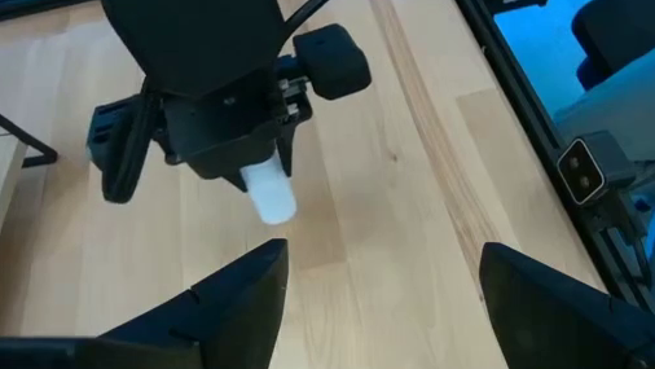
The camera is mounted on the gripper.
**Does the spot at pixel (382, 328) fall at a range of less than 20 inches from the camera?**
Yes

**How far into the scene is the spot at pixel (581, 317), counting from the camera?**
2.5 inches

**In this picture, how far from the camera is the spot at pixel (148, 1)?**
5.8 inches

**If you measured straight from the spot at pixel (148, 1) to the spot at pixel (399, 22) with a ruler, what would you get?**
15.0 inches

